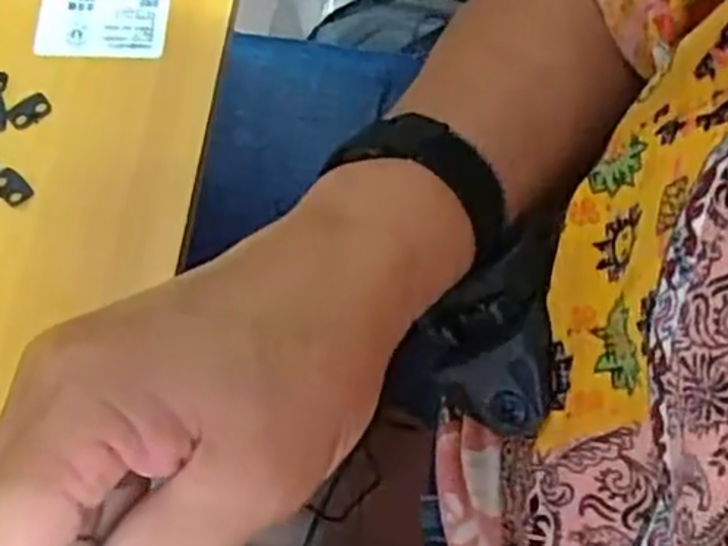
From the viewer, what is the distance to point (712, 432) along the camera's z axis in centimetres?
20.0

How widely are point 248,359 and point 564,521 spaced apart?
11.9cm

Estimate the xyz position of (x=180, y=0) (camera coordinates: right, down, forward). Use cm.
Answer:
(-8.4, -12.5, 37.8)

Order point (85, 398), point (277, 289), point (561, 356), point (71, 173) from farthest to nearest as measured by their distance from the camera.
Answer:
point (71, 173) > point (561, 356) > point (277, 289) > point (85, 398)

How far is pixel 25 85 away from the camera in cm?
36.4

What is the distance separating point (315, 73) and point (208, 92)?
3.12 inches

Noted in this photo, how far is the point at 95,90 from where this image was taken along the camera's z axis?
367mm

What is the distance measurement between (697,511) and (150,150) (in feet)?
0.83

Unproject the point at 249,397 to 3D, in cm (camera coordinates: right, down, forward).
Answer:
(-2.5, 2.7, 18.8)

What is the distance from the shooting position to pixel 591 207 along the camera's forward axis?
0.867 ft

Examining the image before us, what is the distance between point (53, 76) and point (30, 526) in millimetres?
247

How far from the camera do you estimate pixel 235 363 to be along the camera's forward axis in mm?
188

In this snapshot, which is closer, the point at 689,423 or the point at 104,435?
the point at 104,435

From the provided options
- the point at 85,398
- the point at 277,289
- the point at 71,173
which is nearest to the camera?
the point at 85,398

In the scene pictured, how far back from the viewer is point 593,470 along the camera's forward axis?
0.826 feet

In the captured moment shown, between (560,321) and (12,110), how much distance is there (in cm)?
25.2

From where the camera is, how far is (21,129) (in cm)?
35.9

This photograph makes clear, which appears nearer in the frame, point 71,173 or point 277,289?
point 277,289

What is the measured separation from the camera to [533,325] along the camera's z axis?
0.25 metres

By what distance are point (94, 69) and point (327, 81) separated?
11.8 centimetres

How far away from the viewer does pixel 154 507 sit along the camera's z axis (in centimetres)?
19.1

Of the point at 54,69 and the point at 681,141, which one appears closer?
the point at 681,141

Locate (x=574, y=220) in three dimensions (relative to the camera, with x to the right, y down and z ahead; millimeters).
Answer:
(65, -17, 265)
